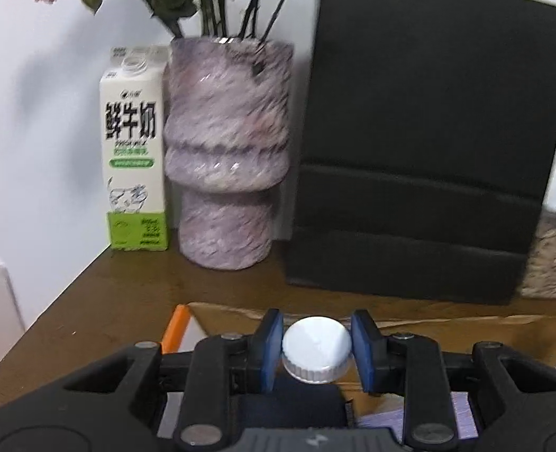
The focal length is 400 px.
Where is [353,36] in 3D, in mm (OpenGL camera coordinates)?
(65, 170, -321)

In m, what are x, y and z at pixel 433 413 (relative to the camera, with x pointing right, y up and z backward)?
(0.028, -0.036, -0.065)

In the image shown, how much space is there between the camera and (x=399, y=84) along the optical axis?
1.083 feet

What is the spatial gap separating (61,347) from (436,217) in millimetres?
373

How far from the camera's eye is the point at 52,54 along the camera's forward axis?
1.567 ft

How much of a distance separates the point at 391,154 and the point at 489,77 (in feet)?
0.400

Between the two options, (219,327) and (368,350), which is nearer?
(368,350)

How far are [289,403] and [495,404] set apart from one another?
18.3cm

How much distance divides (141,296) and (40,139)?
1.150 feet

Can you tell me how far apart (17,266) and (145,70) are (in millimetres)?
516

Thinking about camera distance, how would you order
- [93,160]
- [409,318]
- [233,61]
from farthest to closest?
1. [93,160]
2. [409,318]
3. [233,61]

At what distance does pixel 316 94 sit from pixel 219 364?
11.92 inches

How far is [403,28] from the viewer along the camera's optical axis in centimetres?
31.1

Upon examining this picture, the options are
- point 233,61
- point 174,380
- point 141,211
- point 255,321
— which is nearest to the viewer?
point 174,380

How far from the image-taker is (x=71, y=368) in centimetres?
27.7

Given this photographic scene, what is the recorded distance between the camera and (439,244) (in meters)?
0.378

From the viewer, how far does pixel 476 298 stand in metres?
0.391

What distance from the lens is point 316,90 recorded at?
344 millimetres

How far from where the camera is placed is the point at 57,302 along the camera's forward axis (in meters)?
0.352

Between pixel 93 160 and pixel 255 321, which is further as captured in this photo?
pixel 93 160

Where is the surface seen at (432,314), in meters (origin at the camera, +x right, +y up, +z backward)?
(0.157, -0.091, -0.377)

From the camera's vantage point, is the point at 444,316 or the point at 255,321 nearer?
the point at 255,321

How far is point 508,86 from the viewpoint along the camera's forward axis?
305 mm
